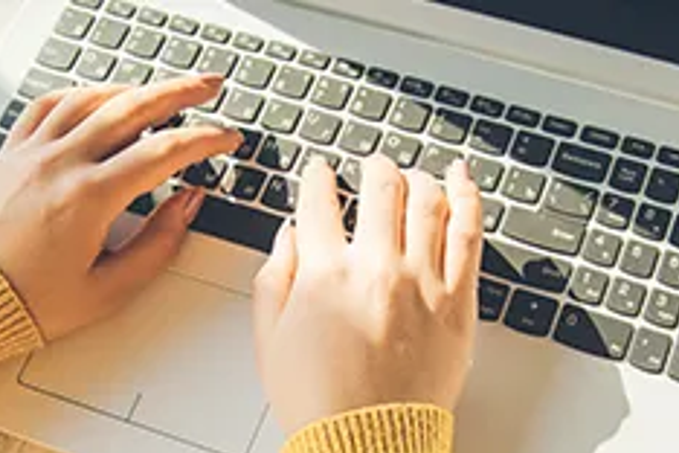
Estimate the distance between the camera and the trackpad at [166, 367]. Roughly is fine.
42 inches

Looking at this picture, how long is the trackpad at [166, 367]? Roughly is fine.
4 inches

